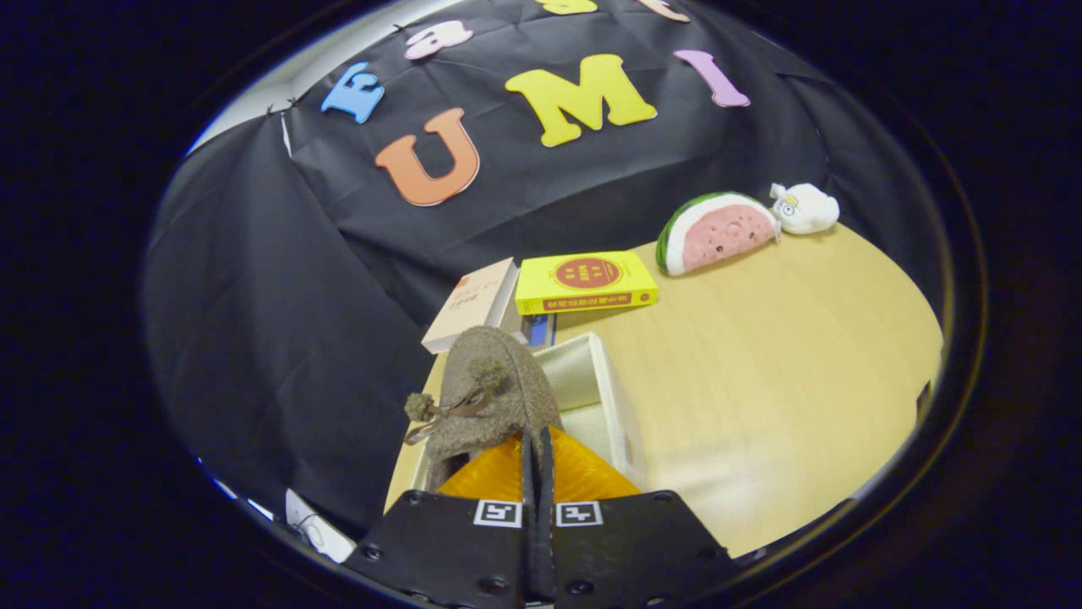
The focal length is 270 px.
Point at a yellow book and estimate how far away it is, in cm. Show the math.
Location: (585, 282)
Endpoints: (517, 287), (651, 276)
Size in the image = √((651 - 517)² + (287 - 276)²) = 134 px
Real size ≈ 26.3 cm
Distance = focal length · real size / size in the image = 270 · 26.3 / 134 = 53.0 cm
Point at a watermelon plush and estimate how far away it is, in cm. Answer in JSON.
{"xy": [718, 233], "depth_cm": 44.7}
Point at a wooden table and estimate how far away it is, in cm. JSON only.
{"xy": [761, 381], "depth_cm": 26.6}
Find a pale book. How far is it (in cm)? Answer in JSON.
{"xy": [471, 304], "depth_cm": 58.6}
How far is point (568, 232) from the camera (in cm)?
79.1
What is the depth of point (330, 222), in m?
0.671
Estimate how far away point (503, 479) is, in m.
0.091
